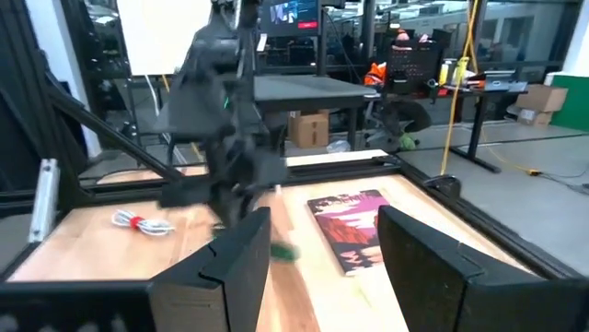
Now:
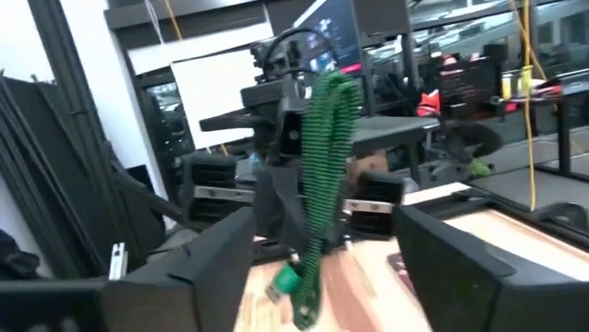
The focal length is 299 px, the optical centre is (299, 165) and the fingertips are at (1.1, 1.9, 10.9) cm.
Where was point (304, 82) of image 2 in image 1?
[260, 28]
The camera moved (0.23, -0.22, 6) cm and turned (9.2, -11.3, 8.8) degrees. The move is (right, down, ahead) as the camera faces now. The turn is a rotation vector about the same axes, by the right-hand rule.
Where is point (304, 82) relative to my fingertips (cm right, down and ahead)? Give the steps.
Match in image 1: (260, 28)
Lens distortion: small
Corrected for the turn = (260, 28) rotated by (-9.2, 11.3, -8.8) degrees = (304, 86)
Parallax in y = 86 − 82 = 4 px, too small to triangulate
Estimated depth ≈ 29.1 cm
Right of the camera = (x − centre x) × depth ÷ focal length = (304 − 299) × 29.1 ÷ 299 = 0.5 cm
Down from the camera = (y − centre y) × depth ÷ focal length = (82 − 165) × 29.1 ÷ 299 = -8.1 cm
Offset = (right, down, depth) − fingertips = (0.5, -8.1, 29.1) − (1.1, 1.9, 10.9) = (-0.6, -10.0, 18.2) cm
Is that point where the fingertips would close? no
